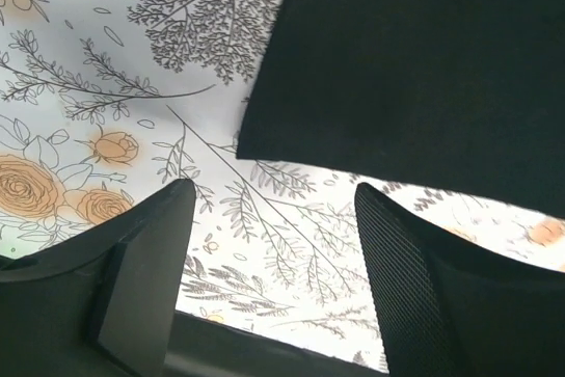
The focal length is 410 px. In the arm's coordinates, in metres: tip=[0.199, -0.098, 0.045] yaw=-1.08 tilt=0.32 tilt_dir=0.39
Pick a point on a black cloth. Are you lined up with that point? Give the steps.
Black cloth: at (440, 55)
Spot straight below the gripper: (268, 142)
Error right in the image ~ 0.067 m
Error up in the image ~ 0.040 m
Image right, in the arm's axes = (cos(yaw), sin(yaw)) = (cos(-1.08), sin(-1.08)) = (0.471, -0.882)
Image up, in the arm's axes = (-sin(yaw), cos(yaw)) = (0.882, 0.471)
Move = error right * image right + error up * image up = 0.067 * (0.471, -0.882) + 0.040 * (0.882, 0.471) = (0.067, -0.040) m
Goal = tip + move = (0.199, -0.098) + (0.067, -0.040) = (0.266, -0.138) m
Distance to move = sqrt(0.067**2 + (-0.040)**2) = 0.078 m
Lined up (within 0.02 m)? 0.078 >= 0.02, so no
